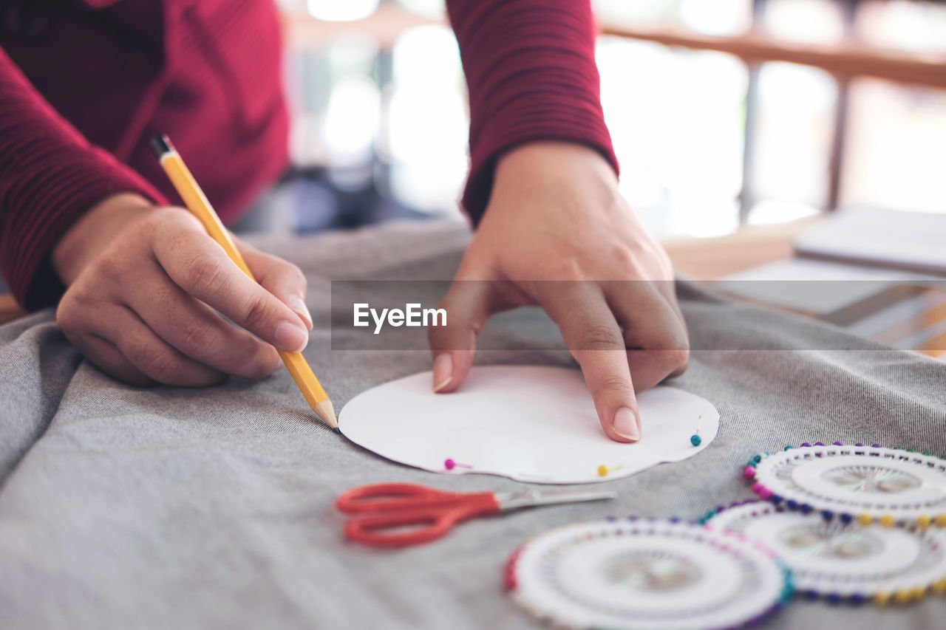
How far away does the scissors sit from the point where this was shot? 42.7 centimeters
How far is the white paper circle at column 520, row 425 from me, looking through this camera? 50.7 centimeters
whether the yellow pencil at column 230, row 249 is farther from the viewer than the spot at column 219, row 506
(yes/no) yes
